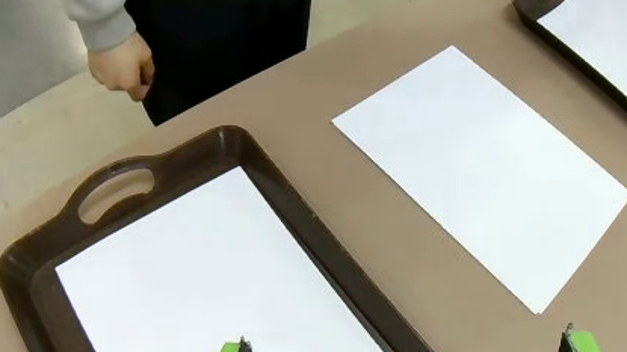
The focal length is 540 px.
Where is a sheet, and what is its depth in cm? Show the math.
Position in the image: (503, 182)
Opposite edges: (397, 79), (585, 256)
Span in pixels = √((585 − 397)² + (256 − 79)²) = 258 px
Physical span ≈ 29.7 cm
Depth = focal length × physical span / span in pixels = 540 × 29.7 / 258 = 62.2 cm
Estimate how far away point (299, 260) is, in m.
0.492
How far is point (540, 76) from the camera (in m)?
0.693
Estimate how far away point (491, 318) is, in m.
0.503
